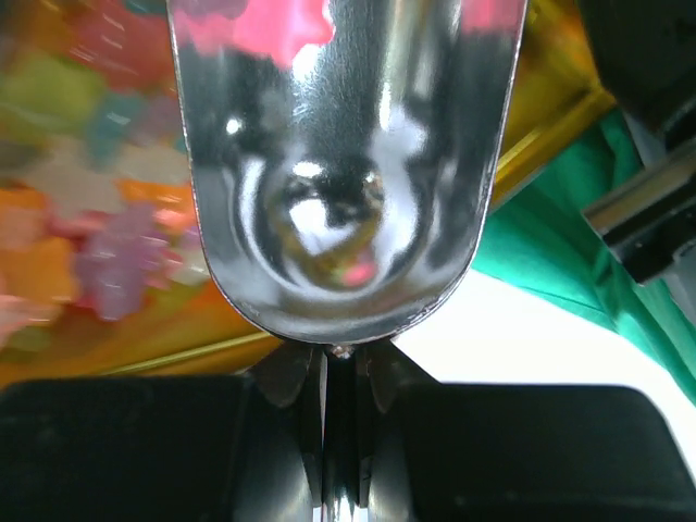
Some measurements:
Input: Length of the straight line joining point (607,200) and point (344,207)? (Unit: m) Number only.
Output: 0.051
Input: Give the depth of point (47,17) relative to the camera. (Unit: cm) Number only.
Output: 8.8
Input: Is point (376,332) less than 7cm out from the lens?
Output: No
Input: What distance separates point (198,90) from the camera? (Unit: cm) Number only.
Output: 7.7
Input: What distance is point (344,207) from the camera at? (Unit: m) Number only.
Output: 0.082
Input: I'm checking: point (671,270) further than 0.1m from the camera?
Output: No
